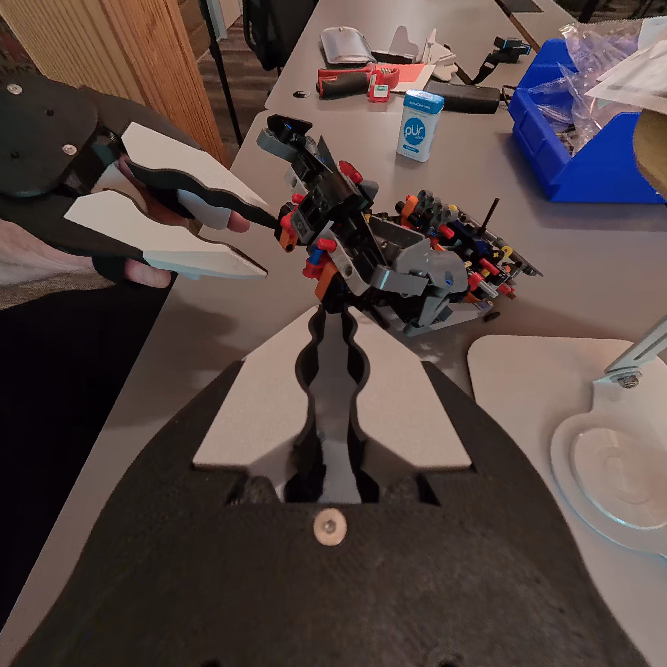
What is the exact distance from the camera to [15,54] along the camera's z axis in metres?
1.779

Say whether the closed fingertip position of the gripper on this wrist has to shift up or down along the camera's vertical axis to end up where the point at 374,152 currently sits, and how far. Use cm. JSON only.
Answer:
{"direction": "up", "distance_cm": 26.7}

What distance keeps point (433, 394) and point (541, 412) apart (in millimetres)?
203

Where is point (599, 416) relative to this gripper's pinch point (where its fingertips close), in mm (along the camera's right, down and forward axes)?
(205, 79, 64)

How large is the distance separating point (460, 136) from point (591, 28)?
16.3cm

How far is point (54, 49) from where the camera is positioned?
0.395 m

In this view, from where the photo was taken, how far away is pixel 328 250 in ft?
0.440

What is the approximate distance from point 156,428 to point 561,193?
20.03 inches

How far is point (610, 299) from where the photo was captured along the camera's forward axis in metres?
0.282

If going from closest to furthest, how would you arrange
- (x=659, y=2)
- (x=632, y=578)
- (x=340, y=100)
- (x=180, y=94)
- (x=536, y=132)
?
(x=632, y=578) → (x=536, y=132) → (x=180, y=94) → (x=340, y=100) → (x=659, y=2)

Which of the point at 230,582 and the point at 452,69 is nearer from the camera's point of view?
the point at 230,582

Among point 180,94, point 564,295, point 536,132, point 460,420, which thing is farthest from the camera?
point 180,94

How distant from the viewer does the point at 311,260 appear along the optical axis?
0.143 m

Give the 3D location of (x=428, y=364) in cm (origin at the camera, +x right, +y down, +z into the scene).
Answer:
(3.2, 1.0, 9.4)

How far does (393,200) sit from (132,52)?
42.6 cm

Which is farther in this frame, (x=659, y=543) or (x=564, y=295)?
(x=564, y=295)

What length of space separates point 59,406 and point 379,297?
306mm

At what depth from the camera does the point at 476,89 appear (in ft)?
1.645

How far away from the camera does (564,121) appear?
0.395 m

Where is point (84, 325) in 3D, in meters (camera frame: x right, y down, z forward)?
(-0.277, -0.009, 0.311)

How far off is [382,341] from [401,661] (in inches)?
3.12

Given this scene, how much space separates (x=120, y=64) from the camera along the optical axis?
401 mm

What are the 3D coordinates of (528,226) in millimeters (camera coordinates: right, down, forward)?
(237, -130, 340)

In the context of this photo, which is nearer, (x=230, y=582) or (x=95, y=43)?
(x=230, y=582)

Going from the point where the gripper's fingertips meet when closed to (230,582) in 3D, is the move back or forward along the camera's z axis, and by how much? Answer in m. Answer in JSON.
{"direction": "back", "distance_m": 0.110}

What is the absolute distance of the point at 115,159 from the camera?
0.165 meters

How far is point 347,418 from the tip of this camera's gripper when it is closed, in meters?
0.113
